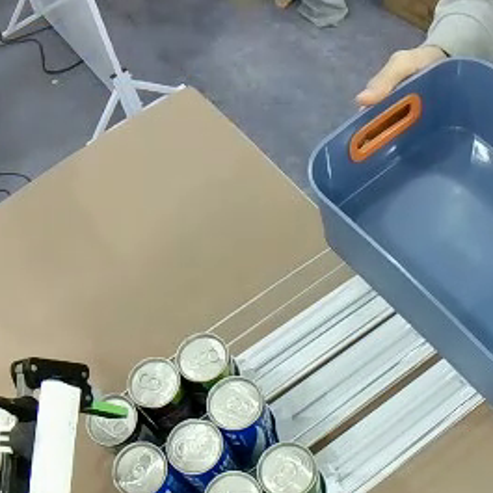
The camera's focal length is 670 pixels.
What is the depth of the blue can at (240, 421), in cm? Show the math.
True size ≈ 4.7 cm
Opposite edges: (223, 432), (268, 405)
Size in the image = sqrt((268 - 223)^2 + (432 - 405)^2) = 52 px
Depth = focal length * true size / size in the image = 670 * 4.7 / 52 = 60.6 cm
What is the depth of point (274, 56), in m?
2.206
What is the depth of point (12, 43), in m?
2.383
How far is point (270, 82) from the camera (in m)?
2.153
